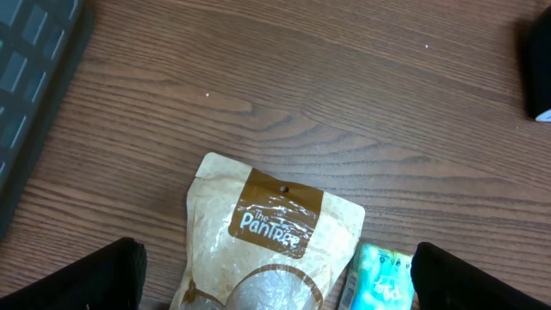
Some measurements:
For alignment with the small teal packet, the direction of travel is right.
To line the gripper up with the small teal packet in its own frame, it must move 12.8 cm down.
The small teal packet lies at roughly 22.9 cm from the camera.
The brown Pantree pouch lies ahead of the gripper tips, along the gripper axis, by 10.8 cm.
